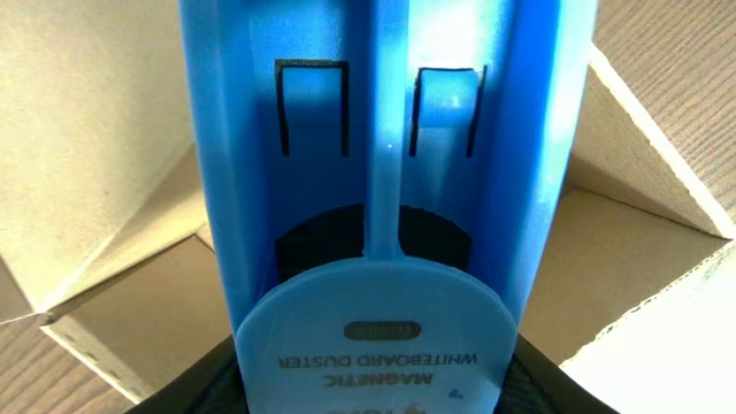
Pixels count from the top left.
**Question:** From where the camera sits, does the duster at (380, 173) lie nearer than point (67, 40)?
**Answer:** yes

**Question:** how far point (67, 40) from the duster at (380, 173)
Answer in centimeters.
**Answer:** Estimated: 12 cm.

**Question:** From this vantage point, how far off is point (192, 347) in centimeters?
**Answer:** Somewhere near 17 cm.

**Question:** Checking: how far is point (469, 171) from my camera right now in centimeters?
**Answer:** It's roughly 7 cm from the lens.

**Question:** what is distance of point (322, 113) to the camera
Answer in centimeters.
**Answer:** 7 cm or so.

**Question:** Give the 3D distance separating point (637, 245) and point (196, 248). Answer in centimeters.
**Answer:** I'd say 22 cm.

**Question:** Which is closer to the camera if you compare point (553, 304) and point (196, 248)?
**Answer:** The closer one is point (553, 304).

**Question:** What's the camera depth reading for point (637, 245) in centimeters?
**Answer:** The camera is 13 cm from point (637, 245).

